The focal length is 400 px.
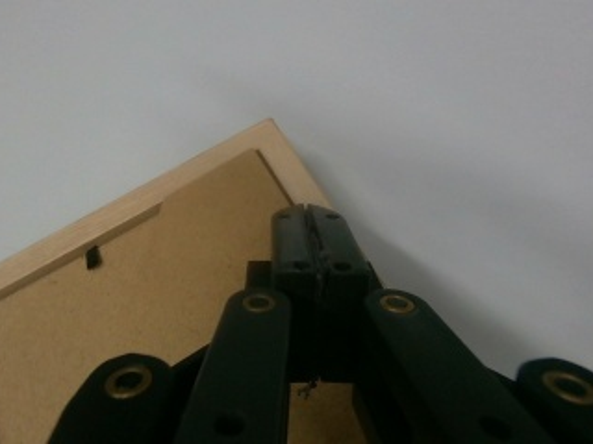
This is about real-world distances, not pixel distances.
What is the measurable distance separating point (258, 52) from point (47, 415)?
0.153 meters

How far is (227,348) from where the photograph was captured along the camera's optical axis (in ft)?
0.184

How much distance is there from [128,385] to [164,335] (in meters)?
0.040

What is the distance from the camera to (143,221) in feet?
0.342

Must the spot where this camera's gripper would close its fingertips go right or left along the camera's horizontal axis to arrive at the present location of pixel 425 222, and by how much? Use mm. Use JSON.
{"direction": "right", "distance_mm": 44}

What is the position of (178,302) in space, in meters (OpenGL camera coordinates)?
(-0.028, -0.019, -0.095)

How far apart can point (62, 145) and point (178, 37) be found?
2.83 inches

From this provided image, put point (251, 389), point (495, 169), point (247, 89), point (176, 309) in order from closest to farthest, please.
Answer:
point (251, 389) < point (176, 309) < point (495, 169) < point (247, 89)

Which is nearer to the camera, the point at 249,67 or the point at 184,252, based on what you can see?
the point at 184,252

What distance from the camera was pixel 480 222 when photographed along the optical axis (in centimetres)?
14.1

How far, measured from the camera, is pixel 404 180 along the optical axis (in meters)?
0.149

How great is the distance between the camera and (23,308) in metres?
0.097

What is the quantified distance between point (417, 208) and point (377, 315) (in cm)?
8.6

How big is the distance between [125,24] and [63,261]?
0.140 metres

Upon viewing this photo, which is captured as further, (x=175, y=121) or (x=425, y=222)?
(x=175, y=121)

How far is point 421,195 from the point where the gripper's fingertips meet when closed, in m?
0.058

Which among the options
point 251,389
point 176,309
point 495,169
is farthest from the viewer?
point 495,169

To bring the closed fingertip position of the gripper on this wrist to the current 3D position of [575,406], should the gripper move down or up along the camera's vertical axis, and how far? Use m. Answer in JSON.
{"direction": "down", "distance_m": 0.017}

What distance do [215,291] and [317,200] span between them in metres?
0.035

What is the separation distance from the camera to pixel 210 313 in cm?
9.4

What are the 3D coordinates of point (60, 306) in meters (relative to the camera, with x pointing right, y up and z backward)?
(-0.060, -0.021, -0.097)

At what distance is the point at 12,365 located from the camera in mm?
92

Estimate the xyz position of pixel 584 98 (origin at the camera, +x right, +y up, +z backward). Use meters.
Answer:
(0.106, 0.045, -0.156)

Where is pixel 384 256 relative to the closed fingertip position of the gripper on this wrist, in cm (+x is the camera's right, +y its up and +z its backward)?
(3.0, -0.5, -2.6)

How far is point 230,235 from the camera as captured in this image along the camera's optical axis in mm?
100

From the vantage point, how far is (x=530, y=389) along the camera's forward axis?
5.7 centimetres

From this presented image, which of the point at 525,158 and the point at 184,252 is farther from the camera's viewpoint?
the point at 525,158
